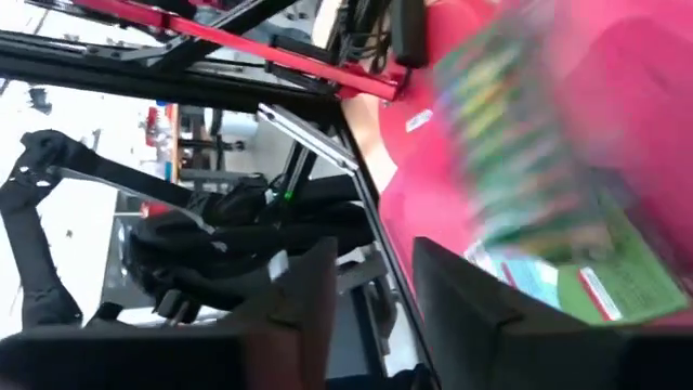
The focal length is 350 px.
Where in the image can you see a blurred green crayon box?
(532,152)

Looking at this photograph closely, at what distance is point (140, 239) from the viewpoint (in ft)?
2.983

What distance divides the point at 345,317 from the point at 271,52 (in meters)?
0.906

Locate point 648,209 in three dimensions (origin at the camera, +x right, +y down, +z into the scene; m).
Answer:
(0.147, 0.007, 0.169)

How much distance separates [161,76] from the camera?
394 mm

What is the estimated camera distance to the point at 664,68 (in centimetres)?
16.6

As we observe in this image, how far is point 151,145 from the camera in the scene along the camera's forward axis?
13.608ft

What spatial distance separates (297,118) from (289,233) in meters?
0.512

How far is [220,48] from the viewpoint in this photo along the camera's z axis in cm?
40.2

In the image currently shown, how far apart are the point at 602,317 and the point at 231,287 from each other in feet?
3.017

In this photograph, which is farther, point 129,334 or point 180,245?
point 180,245

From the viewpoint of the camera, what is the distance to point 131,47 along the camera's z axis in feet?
1.247

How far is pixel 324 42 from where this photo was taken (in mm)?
541

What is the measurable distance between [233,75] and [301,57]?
0.190 m

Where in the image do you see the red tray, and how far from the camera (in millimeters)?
(639,98), 175 millimeters

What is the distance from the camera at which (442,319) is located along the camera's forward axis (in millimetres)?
82

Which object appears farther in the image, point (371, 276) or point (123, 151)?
point (123, 151)

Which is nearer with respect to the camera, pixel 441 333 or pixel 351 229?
pixel 441 333

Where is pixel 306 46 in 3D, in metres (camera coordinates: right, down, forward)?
(-0.032, -0.124, 0.293)
